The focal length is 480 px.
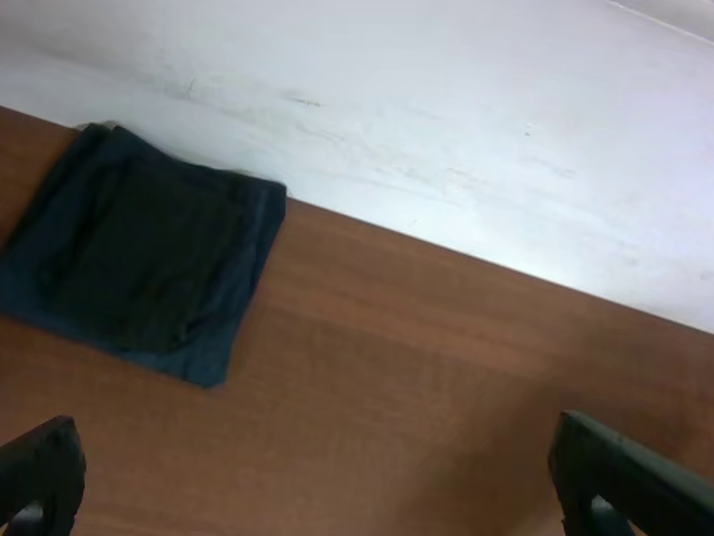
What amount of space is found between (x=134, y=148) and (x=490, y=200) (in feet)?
1.354

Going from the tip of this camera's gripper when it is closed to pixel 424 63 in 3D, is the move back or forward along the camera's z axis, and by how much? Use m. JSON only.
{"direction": "forward", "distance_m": 0.322}

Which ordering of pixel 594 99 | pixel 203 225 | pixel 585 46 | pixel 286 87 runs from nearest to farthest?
pixel 585 46, pixel 594 99, pixel 286 87, pixel 203 225

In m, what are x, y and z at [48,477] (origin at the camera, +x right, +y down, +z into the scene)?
(-0.053, 0.036, 0.079)

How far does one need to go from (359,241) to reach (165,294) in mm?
257

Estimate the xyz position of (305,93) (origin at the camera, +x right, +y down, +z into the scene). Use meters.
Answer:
(-0.050, -0.169, 0.465)

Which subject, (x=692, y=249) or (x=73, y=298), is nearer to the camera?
(x=73, y=298)

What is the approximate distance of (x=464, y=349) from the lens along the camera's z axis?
0.617m

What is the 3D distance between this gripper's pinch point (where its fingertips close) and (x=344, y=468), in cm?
45.6

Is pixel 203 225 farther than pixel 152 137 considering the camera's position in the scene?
No

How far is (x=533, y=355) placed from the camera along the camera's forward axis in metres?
0.647

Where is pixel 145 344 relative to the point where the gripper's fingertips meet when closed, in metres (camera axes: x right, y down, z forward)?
(-0.199, 0.041, 0.361)

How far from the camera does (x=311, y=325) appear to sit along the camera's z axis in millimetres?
565

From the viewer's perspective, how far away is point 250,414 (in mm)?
503

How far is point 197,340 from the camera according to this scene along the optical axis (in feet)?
1.556

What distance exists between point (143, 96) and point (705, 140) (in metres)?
0.544

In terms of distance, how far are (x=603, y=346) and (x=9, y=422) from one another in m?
0.717

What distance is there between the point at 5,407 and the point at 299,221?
372 millimetres

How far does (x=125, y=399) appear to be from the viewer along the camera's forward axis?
1.539 feet

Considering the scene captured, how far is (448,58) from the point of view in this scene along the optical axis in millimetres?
409

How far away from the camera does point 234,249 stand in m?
0.520

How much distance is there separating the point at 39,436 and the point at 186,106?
1.611 feet

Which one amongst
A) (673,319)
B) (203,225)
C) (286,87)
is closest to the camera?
(286,87)

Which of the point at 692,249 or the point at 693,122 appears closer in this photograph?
the point at 693,122

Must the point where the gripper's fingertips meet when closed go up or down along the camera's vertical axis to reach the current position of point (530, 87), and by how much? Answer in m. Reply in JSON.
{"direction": "up", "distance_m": 0.188}

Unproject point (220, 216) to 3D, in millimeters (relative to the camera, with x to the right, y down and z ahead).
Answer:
(-151, -57, 527)

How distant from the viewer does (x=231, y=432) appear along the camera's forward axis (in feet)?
1.610
